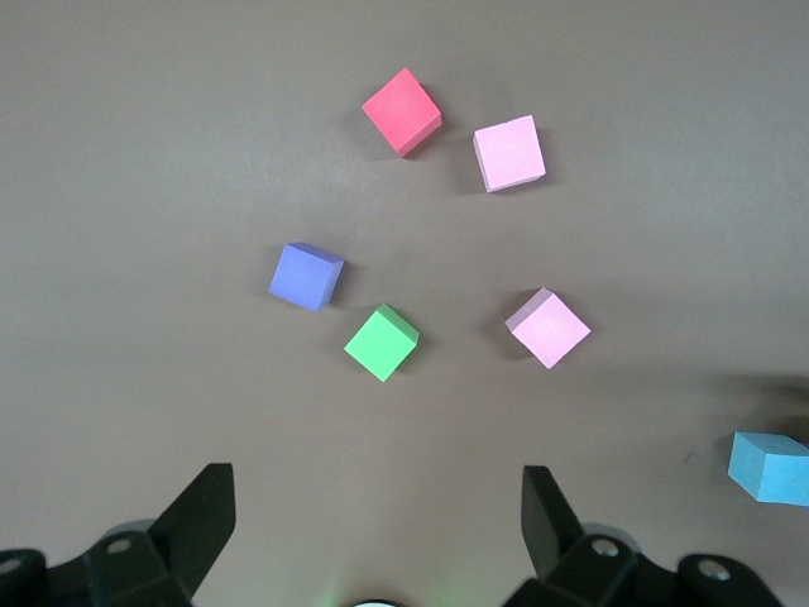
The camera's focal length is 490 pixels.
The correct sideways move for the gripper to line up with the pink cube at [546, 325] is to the right.
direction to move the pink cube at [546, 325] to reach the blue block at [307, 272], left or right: left
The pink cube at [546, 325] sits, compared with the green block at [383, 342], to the right in the photo.
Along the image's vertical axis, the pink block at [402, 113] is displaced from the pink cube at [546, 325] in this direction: up.
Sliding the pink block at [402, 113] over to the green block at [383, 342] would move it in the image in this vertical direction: down.
